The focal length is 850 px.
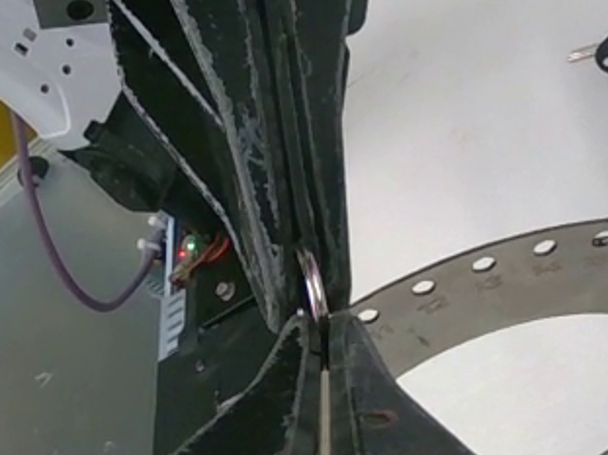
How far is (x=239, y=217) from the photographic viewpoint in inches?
6.38

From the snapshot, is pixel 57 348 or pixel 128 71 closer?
pixel 128 71

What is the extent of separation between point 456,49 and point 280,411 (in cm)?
50.6

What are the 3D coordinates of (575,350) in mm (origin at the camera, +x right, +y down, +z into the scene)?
(131, 59, 401)

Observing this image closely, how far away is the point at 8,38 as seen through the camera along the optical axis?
0.51 meters

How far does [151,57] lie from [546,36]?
387 mm

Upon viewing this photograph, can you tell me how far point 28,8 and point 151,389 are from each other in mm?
277

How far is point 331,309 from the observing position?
15.1cm

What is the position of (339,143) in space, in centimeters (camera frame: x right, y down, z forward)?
(0.6, -1.5, 15.2)

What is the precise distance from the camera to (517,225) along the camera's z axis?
0.46 metres

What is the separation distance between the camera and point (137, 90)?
0.19 meters

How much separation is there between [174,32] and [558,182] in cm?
33.3

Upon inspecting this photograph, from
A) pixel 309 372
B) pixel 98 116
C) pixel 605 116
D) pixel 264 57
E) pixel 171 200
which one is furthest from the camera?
pixel 171 200

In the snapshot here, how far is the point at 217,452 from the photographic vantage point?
85mm

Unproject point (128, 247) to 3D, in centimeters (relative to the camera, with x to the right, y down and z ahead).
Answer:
(-15.3, 1.7, 74.3)

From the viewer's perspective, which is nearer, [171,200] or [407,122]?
[407,122]

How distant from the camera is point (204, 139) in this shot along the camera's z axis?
18.1cm

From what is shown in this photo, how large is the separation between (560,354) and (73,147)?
13.24 inches

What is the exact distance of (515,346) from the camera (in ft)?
1.40

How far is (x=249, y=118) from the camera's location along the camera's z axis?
0.15 m

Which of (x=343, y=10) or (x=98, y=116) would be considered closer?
(x=343, y=10)

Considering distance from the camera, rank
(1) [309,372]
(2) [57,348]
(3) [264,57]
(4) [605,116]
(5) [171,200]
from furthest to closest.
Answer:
(2) [57,348]
(5) [171,200]
(4) [605,116]
(3) [264,57]
(1) [309,372]

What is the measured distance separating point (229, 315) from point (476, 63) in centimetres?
24.1
